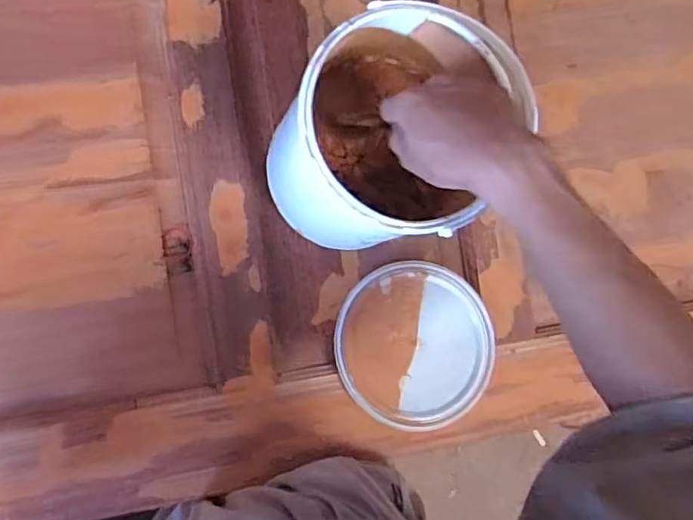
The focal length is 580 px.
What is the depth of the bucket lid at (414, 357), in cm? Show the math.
Opposite edges: (413, 260), (413, 432)
Physical size ≈ 18.5 cm
Size in the image = 432 - 260 = 172 px
Distance = focal length * physical size / size in the image = 580 * 18.5 / 172 = 62.4 cm
